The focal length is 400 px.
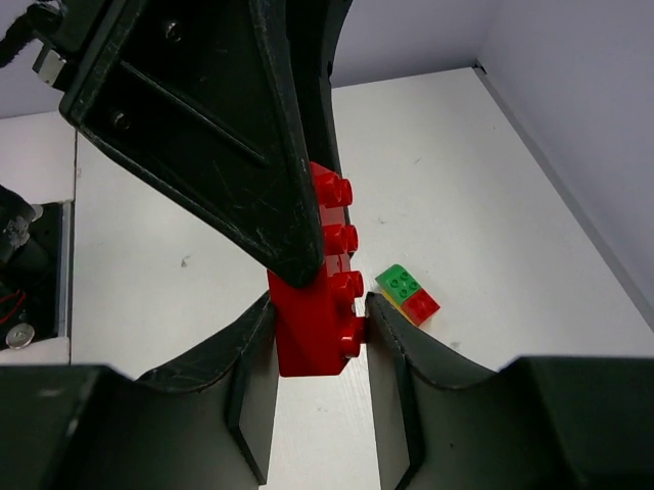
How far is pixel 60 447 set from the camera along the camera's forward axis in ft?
0.106

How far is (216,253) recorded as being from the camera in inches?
20.92

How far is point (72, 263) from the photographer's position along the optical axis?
0.519m

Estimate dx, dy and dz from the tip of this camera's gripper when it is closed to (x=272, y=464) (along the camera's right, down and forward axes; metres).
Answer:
(-0.053, 0.208, 0.263)

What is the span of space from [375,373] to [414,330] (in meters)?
0.020

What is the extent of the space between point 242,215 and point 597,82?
62.1 cm

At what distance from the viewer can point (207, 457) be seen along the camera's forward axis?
63mm

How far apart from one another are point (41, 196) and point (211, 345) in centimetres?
60.4

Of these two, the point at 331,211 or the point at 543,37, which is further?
the point at 543,37

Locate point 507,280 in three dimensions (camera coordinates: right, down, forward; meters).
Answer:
(0.243, 0.049, 0.530)

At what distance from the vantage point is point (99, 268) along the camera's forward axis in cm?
51.3

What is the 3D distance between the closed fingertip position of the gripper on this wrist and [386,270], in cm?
36.1

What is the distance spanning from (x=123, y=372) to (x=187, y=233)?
190mm

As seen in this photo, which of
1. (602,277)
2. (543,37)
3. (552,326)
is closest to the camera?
(552,326)

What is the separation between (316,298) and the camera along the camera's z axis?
0.119 metres

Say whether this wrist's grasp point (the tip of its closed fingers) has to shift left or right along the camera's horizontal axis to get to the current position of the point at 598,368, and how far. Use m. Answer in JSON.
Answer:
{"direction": "right", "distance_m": 0.023}

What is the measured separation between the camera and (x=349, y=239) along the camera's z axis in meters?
0.132

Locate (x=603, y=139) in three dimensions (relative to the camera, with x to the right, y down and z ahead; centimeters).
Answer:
(38.8, -14.4, 55.2)

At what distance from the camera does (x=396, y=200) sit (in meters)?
0.588

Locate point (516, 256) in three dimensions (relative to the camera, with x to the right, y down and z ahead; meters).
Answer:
(0.265, 0.018, 0.549)

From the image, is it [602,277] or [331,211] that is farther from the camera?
[602,277]

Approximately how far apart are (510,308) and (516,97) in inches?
15.78

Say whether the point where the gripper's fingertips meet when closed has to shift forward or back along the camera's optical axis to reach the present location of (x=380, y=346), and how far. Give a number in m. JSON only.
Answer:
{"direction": "back", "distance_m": 0.046}

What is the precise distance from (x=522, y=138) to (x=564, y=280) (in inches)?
10.34

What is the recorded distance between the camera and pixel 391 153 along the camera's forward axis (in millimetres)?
634

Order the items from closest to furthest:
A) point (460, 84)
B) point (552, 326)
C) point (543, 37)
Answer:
point (552, 326), point (543, 37), point (460, 84)

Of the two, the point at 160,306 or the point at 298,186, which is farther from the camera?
the point at 160,306
